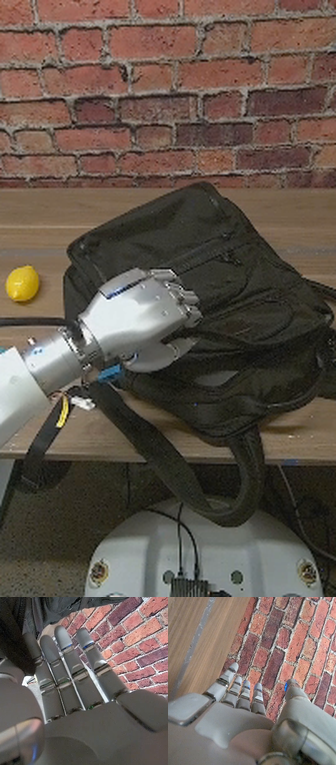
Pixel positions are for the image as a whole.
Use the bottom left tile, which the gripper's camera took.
Operator: I want to know how far the surface at (81, 599) is from the camera.
1) 11 inches 2) 21 inches
Robot: 1) 11 inches
Operator: how far away is the surface at (154, 604) from the camera in this shot
1) 24 inches 2) 38 inches
Robot: 1) 24 inches
Operator: What's the spatial distance between the surface at (30, 617) and the surface at (115, 629)?
1) 25 inches 2) 13 inches
Robot: 1) 25 inches
Operator: What's the camera depth reading for the surface at (115, 629)?
1) 66 inches 2) 7 inches 3) 14 inches 4) 31 inches
Robot: 4) 31 inches
Operator: Is the surface at (108, 652) at a shallower depth than the surface at (157, 625)?
1) Yes 2) No
Robot: 2) No
Operator: how far between the surface at (154, 604) and the surface at (81, 599)
1) 3 inches 2) 18 inches 3) 5 inches 4) 10 inches
Robot: 2) 18 inches
Operator: In three-dimensional space, how far apart are the surface at (108, 652) and the surface at (157, 625)?
1) 12 inches 2) 6 inches
Robot: 1) 12 inches
Operator: Please tell me the depth of the surface at (149, 608) as seen from the camera.
1) 25 inches 2) 17 inches
Robot: 1) 25 inches
